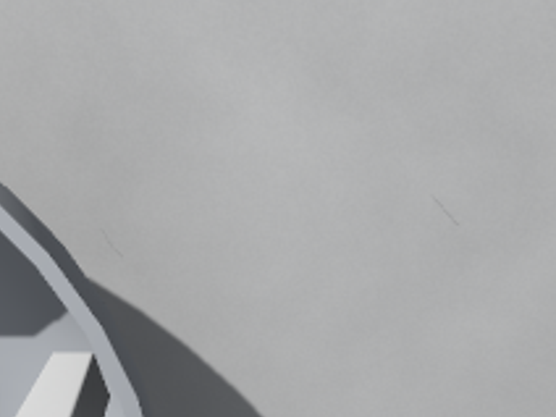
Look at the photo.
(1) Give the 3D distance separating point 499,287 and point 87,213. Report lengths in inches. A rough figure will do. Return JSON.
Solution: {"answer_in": 3}
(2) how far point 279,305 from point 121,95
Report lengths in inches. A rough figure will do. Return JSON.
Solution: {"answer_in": 2}
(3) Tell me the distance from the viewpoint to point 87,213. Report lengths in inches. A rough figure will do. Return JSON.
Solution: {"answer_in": 7}
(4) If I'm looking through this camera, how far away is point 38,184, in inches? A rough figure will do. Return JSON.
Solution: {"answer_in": 7}
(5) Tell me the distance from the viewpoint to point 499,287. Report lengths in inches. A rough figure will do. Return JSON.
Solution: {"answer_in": 6}
